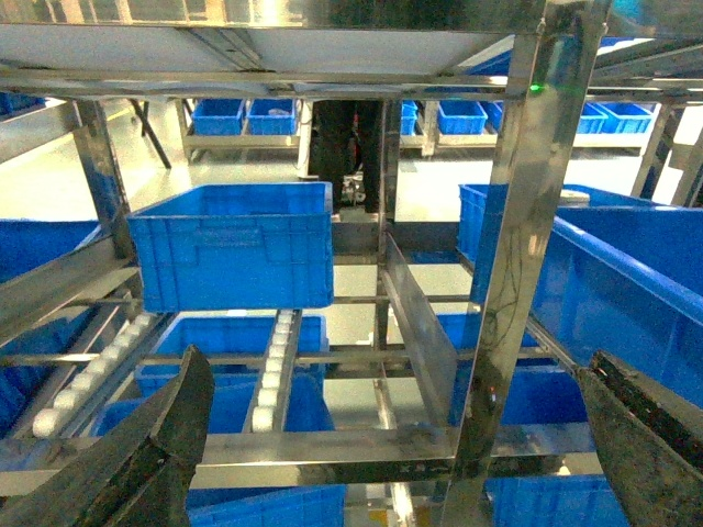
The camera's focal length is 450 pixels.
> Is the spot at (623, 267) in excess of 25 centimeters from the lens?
yep
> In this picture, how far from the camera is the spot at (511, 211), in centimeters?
I'd estimate 30.8 centimeters.
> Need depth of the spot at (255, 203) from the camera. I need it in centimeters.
I'd say 106.6 centimeters.
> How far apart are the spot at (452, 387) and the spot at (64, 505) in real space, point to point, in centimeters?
My estimate is 46.9 centimeters.
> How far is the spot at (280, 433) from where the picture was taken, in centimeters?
Approximately 46.6 centimeters.
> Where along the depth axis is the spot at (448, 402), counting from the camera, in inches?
20.0 inches from the camera.
